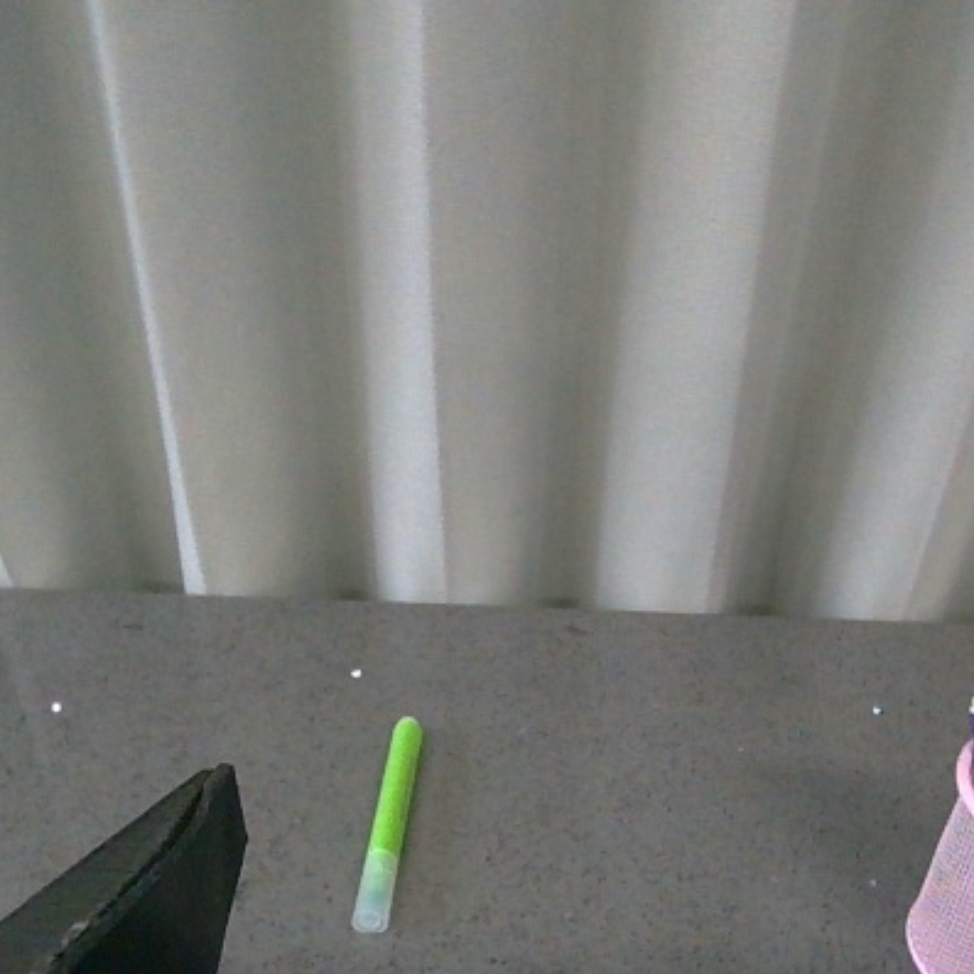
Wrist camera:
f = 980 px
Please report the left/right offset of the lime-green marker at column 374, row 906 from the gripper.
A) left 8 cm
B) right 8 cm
A
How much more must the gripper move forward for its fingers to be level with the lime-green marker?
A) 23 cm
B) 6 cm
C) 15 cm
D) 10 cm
A
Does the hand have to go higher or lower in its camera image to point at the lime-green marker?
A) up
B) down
B
